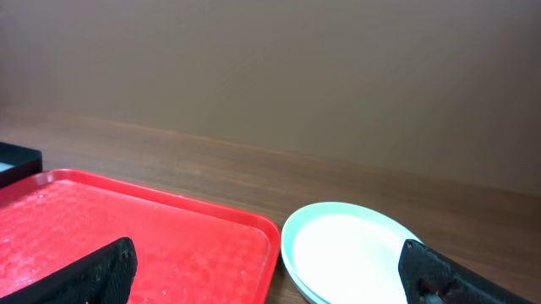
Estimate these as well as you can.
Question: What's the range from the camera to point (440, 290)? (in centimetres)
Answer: 7.3 centimetres.

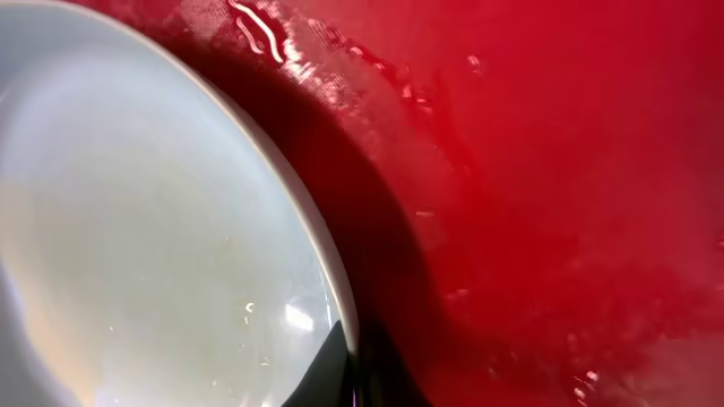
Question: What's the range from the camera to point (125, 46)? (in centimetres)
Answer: 9.8 centimetres.

